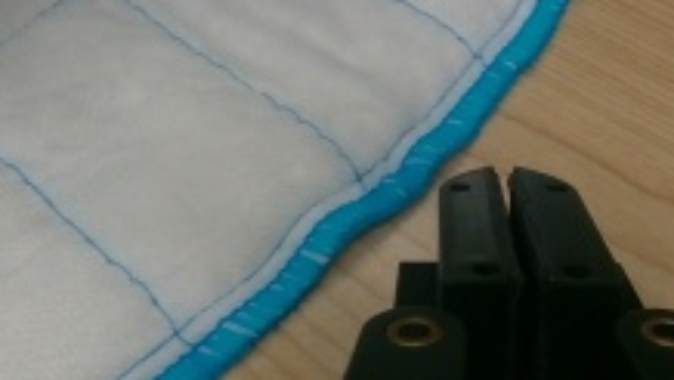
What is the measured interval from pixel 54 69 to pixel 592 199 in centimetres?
12.4

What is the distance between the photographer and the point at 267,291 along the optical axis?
129mm

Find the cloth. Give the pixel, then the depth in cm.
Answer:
[91,106], 15.7 cm

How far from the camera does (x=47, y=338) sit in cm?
12.9

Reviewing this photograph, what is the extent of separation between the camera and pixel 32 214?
144mm

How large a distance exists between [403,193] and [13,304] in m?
0.076

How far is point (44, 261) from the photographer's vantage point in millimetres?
138

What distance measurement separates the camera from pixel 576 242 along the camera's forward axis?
0.078 metres

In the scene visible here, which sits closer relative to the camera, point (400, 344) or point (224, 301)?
point (400, 344)

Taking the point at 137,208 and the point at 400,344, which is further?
the point at 137,208

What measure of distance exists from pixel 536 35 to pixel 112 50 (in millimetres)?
100

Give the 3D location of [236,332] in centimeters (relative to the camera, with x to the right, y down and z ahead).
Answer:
(-1.8, 2.6, 12.5)

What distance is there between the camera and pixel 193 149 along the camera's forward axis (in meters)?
0.150

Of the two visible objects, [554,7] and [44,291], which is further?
[554,7]

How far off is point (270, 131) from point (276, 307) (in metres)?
0.042

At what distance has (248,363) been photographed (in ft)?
0.407

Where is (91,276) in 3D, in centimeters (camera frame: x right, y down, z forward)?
(-4.6, 1.7, 13.6)

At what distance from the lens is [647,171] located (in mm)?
137
